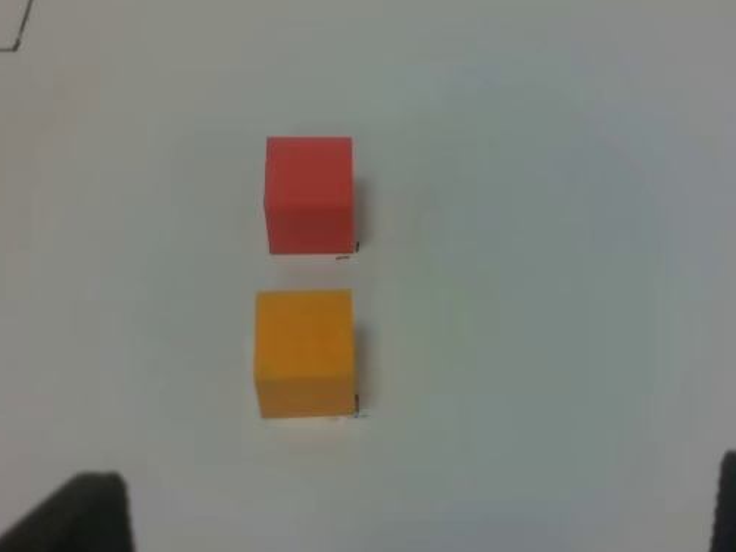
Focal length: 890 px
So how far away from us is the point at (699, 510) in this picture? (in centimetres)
36.9
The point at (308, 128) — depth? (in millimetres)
491
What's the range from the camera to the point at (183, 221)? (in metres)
0.452
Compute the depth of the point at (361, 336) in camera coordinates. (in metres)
0.415
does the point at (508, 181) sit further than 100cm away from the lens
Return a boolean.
false
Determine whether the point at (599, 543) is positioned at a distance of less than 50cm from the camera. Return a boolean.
true
